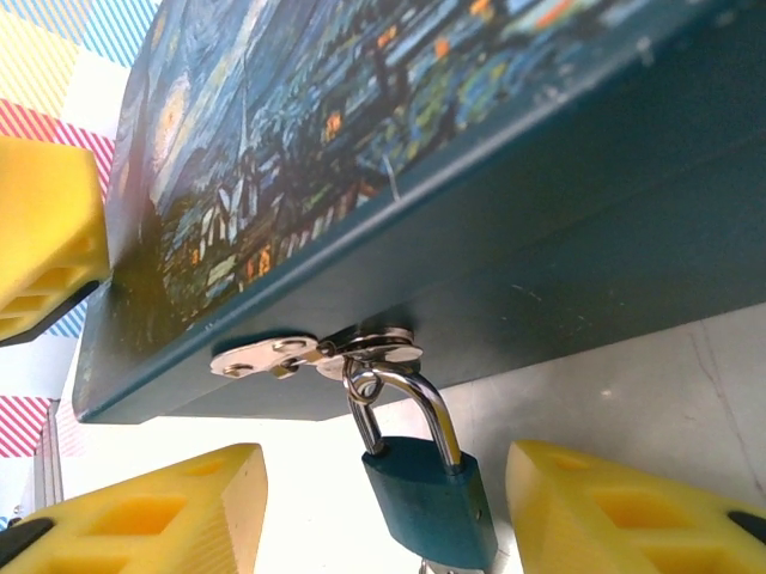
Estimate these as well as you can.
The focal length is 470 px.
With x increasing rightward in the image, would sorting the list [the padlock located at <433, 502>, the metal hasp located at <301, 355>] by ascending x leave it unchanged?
no
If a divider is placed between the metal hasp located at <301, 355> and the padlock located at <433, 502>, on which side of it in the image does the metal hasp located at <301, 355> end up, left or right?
left
